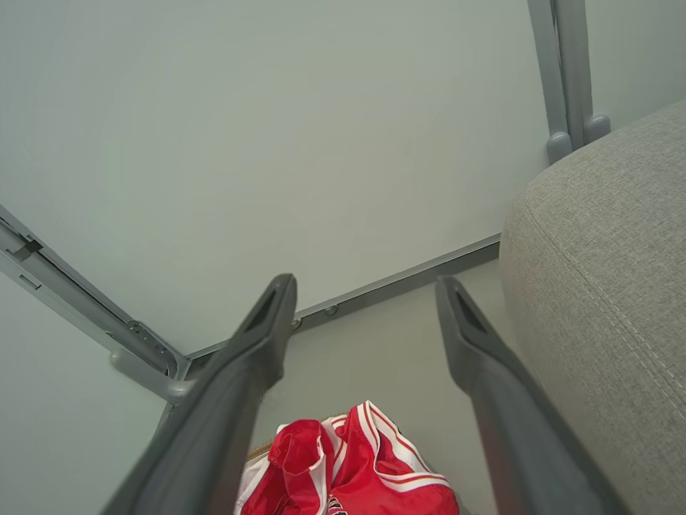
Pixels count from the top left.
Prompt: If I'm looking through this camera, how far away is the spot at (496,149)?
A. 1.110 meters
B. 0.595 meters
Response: B.

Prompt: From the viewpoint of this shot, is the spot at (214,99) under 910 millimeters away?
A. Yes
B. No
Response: A.

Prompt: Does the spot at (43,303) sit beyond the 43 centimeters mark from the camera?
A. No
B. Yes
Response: B.

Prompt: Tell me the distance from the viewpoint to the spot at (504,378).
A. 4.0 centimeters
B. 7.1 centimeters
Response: B.

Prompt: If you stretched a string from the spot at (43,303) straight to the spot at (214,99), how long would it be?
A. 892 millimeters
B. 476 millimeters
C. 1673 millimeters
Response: B.

